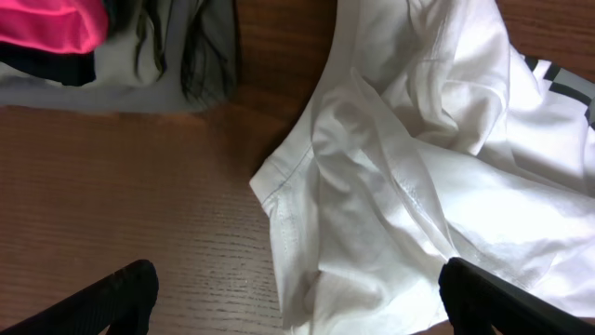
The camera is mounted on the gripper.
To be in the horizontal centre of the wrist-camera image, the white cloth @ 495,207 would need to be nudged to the left.
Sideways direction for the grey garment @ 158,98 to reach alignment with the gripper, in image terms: right.
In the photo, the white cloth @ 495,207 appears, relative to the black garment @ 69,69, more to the right.
